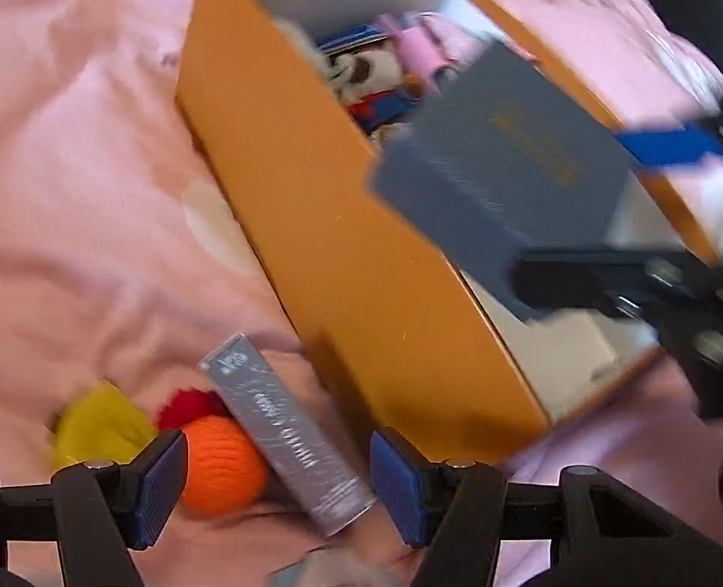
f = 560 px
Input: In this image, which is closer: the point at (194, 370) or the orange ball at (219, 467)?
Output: Looks like the orange ball at (219, 467).
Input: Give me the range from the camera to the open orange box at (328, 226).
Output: That's 9.1 inches.
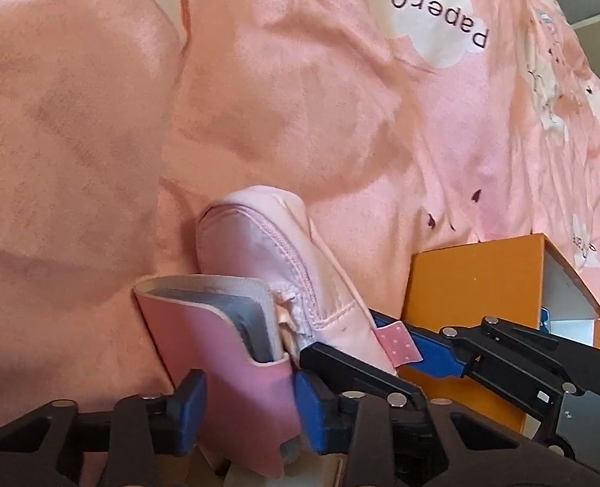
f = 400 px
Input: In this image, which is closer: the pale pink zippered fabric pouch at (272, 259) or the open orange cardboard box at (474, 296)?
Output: Looks like the pale pink zippered fabric pouch.
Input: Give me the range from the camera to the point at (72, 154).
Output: That's 4.6 inches.
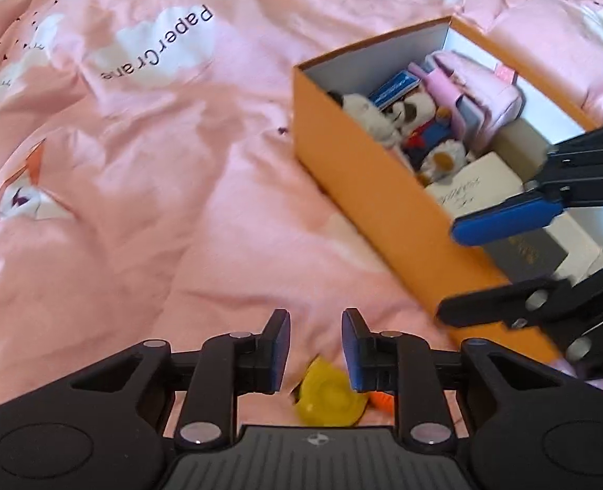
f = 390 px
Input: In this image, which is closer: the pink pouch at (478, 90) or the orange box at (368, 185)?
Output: Looks like the orange box.
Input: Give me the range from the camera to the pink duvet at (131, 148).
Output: That's 14.4 inches.
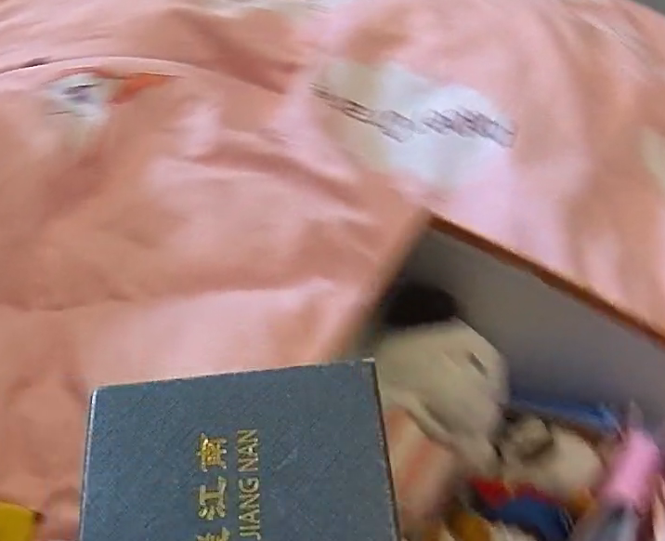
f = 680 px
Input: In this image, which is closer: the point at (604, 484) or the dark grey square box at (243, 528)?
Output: Looks like the dark grey square box at (243, 528).
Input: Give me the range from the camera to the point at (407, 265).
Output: That's 13.1 inches.
